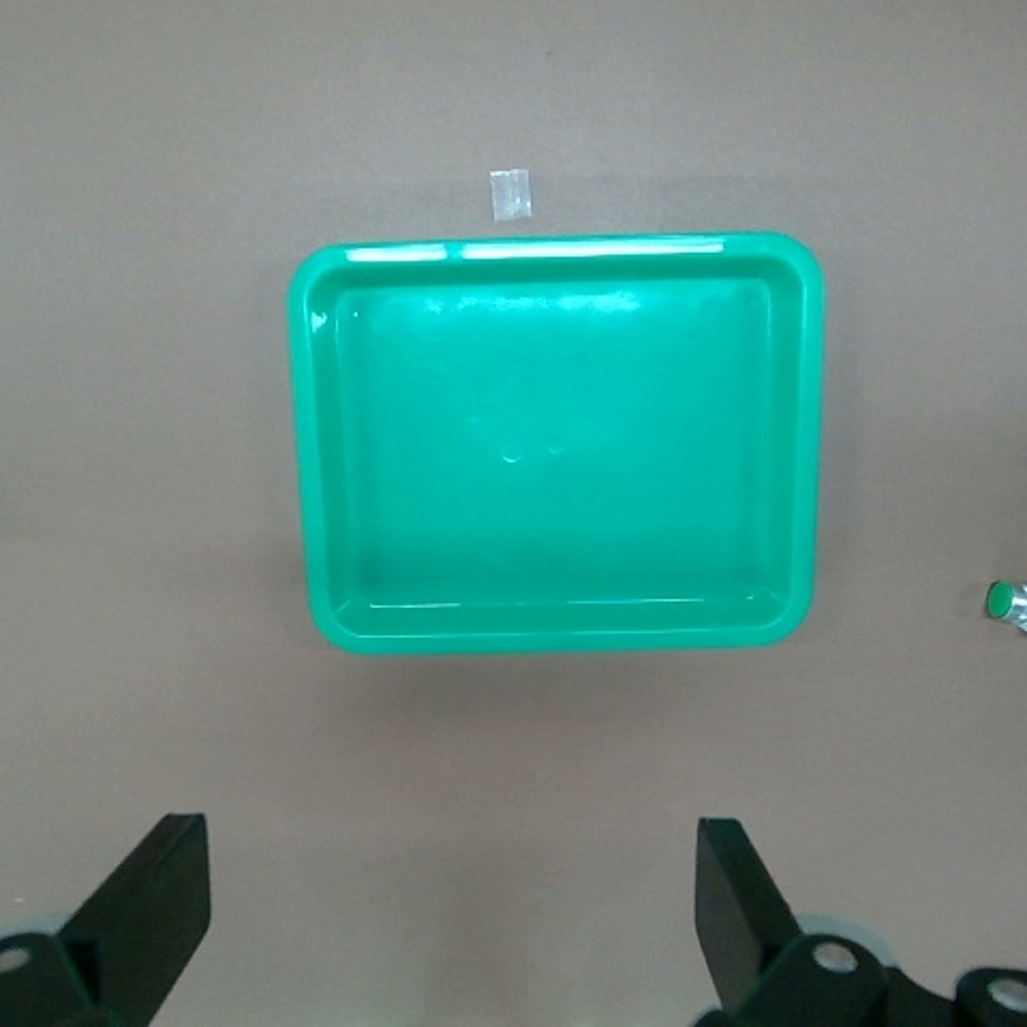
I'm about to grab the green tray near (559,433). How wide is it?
334 mm.

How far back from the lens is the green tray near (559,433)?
557 mm.

